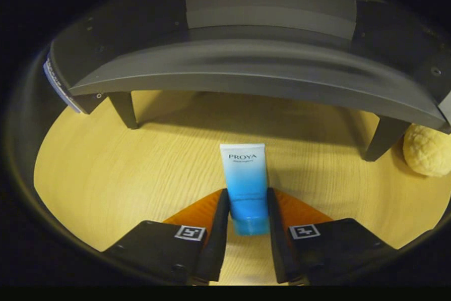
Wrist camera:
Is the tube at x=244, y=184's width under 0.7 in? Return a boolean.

false

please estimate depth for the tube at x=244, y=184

approximately 12.7 cm

